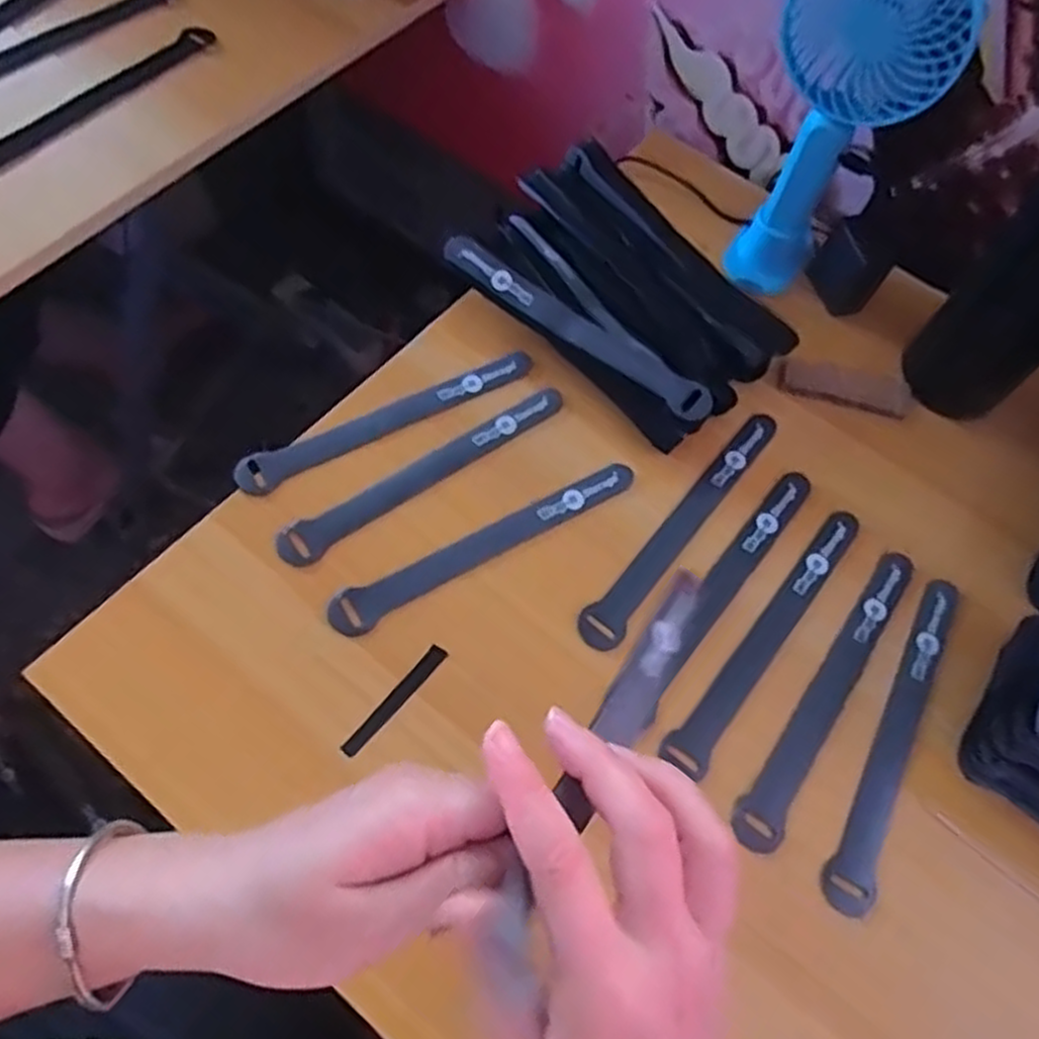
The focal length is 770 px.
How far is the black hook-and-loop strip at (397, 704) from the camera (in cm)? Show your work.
Endpoints: (442, 648), (345, 755)
Physical size ≈ 7.5 cm
Size in pixels = √((442 − 345)² + (755 − 648)²) = 144 px
Distance = focal length × physical size / size in pixels = 770 × 7.5 / 144 = 40.1 cm
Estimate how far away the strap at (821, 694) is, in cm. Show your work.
Endpoints: (892, 553), (747, 847)
Physical size ≈ 18.0 cm
Size in pixels = √((892 − 747)² + (847 − 553)²) = 328 px
Distance = focal length × physical size / size in pixels = 770 × 18.0 / 328 = 42.3 cm
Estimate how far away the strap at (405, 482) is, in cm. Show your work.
Endpoints: (279, 556), (561, 404)
Physical size ≈ 19.2 cm
Size in pixels = √((561 − 279)² + (556 − 404)²) = 320 px
Distance = focal length × physical size / size in pixels = 770 × 19.2 / 320 = 46.2 cm
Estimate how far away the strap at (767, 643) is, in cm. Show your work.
Endpoints: (839, 512), (677, 767)
Physical size ≈ 17.0 cm
Size in pixels = √((839 − 677)² + (767 − 512)²) = 302 px
Distance = focal length × physical size / size in pixels = 770 × 17.0 / 302 = 43.3 cm
